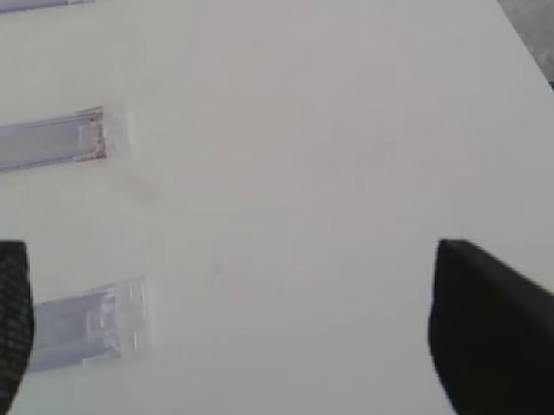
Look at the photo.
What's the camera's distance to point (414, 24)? Approximately 0.455m.
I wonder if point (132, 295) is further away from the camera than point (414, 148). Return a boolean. False
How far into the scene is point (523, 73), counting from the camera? Approximately 0.431m.
